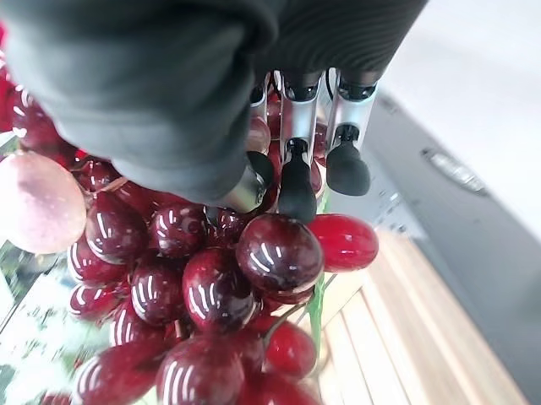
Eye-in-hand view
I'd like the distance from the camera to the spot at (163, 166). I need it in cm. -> The camera is 6.0 cm from the spot at (163, 166).
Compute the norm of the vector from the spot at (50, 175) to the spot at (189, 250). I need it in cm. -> About 5.2 cm.
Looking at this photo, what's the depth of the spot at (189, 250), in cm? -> Roughly 9.8 cm from the viewpoint.
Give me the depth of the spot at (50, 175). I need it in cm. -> It's roughly 8.9 cm from the lens.
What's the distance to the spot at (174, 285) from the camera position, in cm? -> Close to 9.3 cm.
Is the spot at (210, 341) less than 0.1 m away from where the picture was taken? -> Yes
